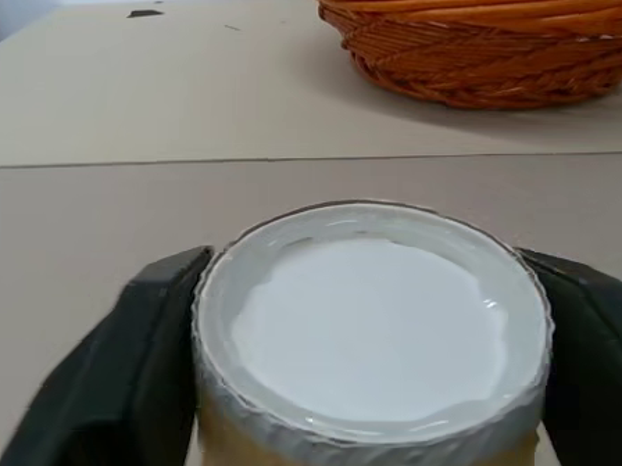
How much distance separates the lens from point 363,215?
0.099m

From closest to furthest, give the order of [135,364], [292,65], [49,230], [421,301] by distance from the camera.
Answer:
[135,364] < [421,301] < [49,230] < [292,65]

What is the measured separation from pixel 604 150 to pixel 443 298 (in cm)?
24.4

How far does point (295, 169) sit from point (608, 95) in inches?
8.49

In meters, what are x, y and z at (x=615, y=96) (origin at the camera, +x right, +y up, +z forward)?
(0.192, 0.086, 0.344)

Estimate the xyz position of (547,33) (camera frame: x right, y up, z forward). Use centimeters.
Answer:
(11.6, 9.8, 26.8)

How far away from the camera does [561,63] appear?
0.968ft

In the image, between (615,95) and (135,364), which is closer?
(135,364)

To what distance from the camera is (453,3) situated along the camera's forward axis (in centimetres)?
27.1

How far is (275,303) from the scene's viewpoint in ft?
0.279

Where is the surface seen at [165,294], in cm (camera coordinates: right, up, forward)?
(-2.1, -0.9, 7.9)

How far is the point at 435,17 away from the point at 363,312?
233mm

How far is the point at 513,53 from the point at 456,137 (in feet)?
0.173

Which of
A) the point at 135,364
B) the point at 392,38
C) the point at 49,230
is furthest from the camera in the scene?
the point at 392,38

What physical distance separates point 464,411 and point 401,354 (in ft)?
0.039

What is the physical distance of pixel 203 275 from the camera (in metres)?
0.089

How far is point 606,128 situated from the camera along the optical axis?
0.306 meters

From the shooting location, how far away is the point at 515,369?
7.3cm

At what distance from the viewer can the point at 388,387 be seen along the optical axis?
71 mm

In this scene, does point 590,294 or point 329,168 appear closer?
point 590,294

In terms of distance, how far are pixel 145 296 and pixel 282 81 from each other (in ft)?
1.102

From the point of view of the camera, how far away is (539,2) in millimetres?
261

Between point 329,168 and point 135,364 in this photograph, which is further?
point 329,168
